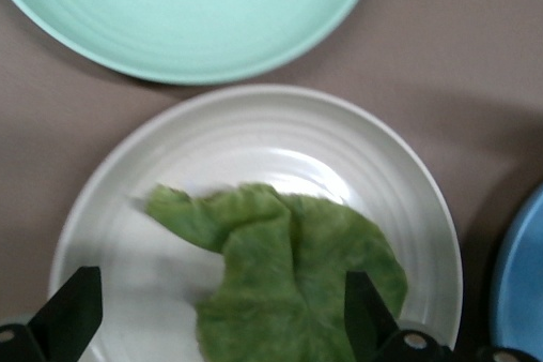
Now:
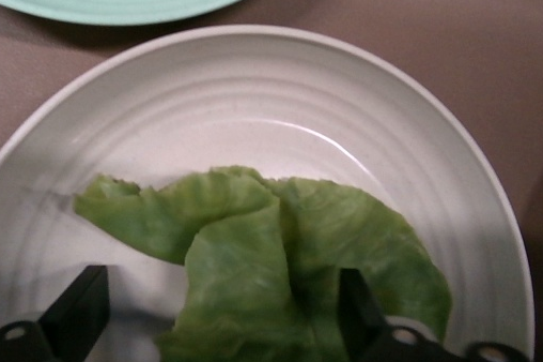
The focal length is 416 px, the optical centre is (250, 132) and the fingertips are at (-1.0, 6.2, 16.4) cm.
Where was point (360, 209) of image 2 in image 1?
[347, 220]
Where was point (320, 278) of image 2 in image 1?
[313, 267]
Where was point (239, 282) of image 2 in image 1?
[259, 268]
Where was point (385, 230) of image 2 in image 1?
[363, 235]
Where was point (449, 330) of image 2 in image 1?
[404, 308]
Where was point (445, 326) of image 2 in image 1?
[401, 305]
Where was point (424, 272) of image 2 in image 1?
[390, 267]
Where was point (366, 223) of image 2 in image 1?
[350, 230]
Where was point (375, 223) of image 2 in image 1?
[357, 230]
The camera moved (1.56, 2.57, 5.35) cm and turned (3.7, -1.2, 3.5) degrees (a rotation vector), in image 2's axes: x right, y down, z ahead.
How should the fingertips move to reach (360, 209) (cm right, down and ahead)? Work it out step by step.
Match in image 1: (347, 220)
Lens distortion: small
With the camera's turn undone = (347, 220) rotated by (-3.7, 1.2, -3.5) degrees = (364, 242)
Disparity in y = 242 - 209 = 33 px
Pixels from centre = 242 - 132 = 110 px
Depth = (focal length * move down - pixels from centre * move ahead) / disparity = (416 * 2.57 - 110 * 5.35) / 33 = (1069.12 - 588.5) / 33 = 480.62 / 33 = 14.6 cm
Right of the camera = (x - centre x) * depth / focal length = (360 - 250) * 14.6 / 416 = 3.9 cm
Down from the camera = (y - centre y) * depth / focal length = (209 - 132) * 14.6 / 416 = 2.7 cm
From the fingertips = (right, down, depth) - fingertips = (3.9, 2.7, 14.6) - (-1.0, 6.2, 16.4) = (4.9, -3.5, -1.8) cm
Between the fingers? no
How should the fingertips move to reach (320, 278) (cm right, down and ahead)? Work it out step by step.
Match in image 1: (313, 267)
Lens distortion: small
With the camera's turn undone = (313, 267) rotated by (-3.7, 1.2, -3.5) degrees = (333, 293)
Disparity in y = 293 - 278 = 15 px
Pixels from centre = 293 - 132 = 161 px
Depth = (focal length * move down - pixels from centre * move ahead) / disparity = (416 * 2.57 - 161 * 5.35) / 15 = (1069.12 - 861.35) / 15 = 207.77 / 15 = 13.9 cm
Right of the camera = (x - centre x) * depth / focal length = (320 - 250) * 13.9 / 416 = 2.3 cm
Down from the camera = (y - centre y) * depth / focal length = (278 - 132) * 13.9 / 416 = 4.9 cm
From the fingertips = (right, down, depth) - fingertips = (2.3, 4.9, 13.9) - (-1.0, 6.2, 16.4) = (3.3, -1.3, -2.5) cm
Between the fingers? maybe
